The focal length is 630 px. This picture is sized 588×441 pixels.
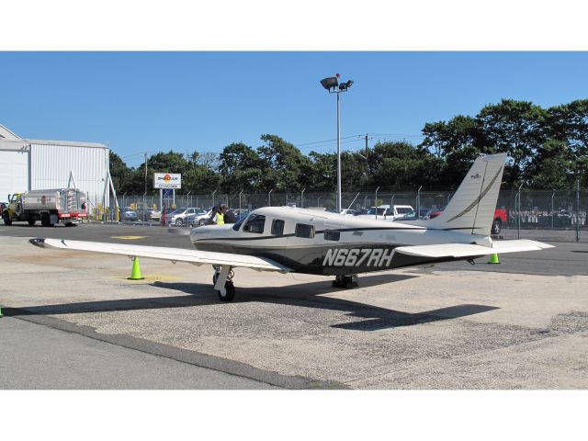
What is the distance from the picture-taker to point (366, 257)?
497 inches

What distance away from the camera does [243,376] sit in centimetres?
740

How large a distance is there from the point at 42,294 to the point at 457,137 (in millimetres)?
52986

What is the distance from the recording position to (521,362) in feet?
26.1

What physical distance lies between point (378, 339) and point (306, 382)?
8.60 ft

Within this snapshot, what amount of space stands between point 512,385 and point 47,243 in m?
8.20

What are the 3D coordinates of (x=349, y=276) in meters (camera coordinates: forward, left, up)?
(14.74, -1.31, -1.31)

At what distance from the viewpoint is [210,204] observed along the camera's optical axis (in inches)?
2213

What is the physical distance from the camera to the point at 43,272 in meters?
18.7

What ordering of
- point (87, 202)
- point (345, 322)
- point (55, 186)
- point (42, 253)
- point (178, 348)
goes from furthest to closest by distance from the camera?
point (55, 186) > point (87, 202) > point (42, 253) > point (345, 322) > point (178, 348)

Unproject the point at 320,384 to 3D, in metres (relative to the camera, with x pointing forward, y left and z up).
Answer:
(7.07, -0.29, -1.85)

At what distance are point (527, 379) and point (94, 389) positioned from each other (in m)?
4.78

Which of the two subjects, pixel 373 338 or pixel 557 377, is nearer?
pixel 557 377

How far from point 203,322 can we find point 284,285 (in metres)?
5.35

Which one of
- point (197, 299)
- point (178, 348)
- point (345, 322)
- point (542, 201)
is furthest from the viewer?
point (542, 201)

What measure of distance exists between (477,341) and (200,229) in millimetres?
8058

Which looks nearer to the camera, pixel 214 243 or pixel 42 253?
pixel 214 243

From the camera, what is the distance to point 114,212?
63562mm

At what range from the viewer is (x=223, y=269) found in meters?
13.4

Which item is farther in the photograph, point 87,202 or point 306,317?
point 87,202

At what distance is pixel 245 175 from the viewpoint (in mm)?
78062

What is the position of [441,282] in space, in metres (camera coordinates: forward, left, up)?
(16.17, -3.80, -1.60)

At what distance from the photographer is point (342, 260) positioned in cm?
1299
